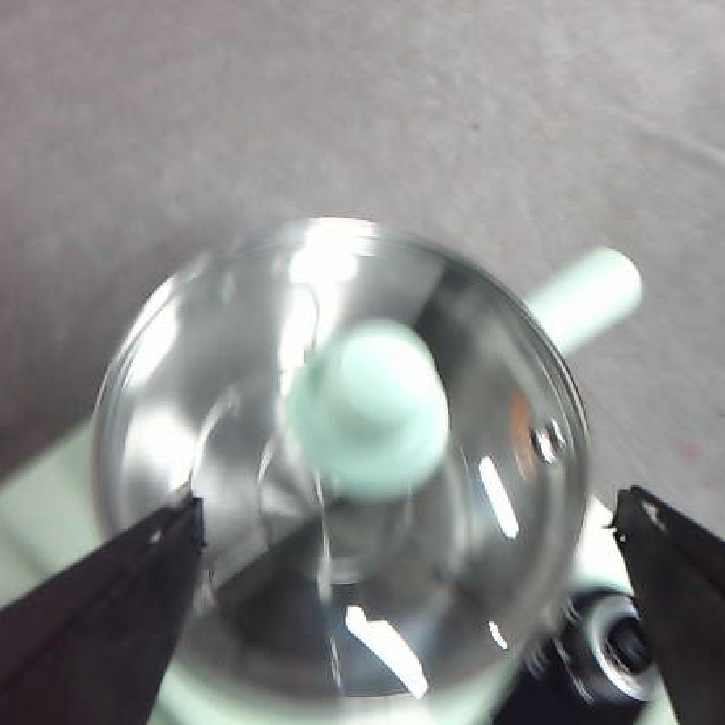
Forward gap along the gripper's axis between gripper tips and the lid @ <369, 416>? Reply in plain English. 0.074 m or so.
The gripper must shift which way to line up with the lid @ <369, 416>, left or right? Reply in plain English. The answer is left.
